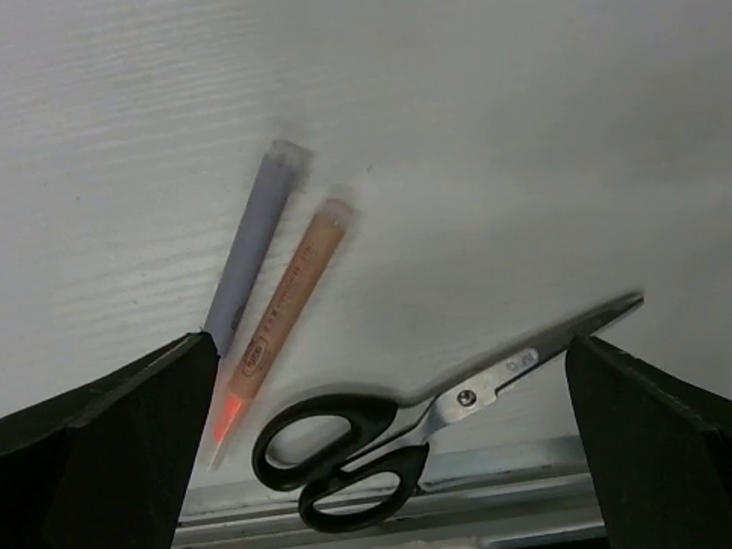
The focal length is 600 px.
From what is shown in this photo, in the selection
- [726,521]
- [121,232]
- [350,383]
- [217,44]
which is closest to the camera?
[726,521]

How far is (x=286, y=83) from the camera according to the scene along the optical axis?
0.18m

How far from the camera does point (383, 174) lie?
18.7cm

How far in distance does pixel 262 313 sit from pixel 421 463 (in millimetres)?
84

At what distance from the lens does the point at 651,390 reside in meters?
0.10

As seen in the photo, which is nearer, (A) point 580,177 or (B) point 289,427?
(A) point 580,177

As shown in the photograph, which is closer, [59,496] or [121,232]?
[59,496]

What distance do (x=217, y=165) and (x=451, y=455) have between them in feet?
0.47

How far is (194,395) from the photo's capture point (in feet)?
0.46

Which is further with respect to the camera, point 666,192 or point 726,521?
point 666,192

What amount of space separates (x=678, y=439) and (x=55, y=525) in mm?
92

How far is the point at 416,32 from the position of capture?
6.64 inches

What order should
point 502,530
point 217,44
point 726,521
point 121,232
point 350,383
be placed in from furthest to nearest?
1. point 502,530
2. point 350,383
3. point 121,232
4. point 217,44
5. point 726,521

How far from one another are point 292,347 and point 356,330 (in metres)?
0.02

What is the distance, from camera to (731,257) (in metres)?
0.19

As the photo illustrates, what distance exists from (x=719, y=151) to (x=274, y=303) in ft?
0.49

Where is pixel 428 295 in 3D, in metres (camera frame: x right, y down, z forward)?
(0.022, 0.007, 0.205)

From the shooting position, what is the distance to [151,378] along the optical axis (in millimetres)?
116

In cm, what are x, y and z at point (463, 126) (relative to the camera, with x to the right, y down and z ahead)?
(3.0, -4.5, 17.9)

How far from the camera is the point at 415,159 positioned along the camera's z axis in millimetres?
185

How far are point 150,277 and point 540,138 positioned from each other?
0.14m

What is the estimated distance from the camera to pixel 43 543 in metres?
0.08

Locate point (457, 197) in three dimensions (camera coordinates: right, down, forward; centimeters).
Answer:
(2.9, -2.5, 18.9)
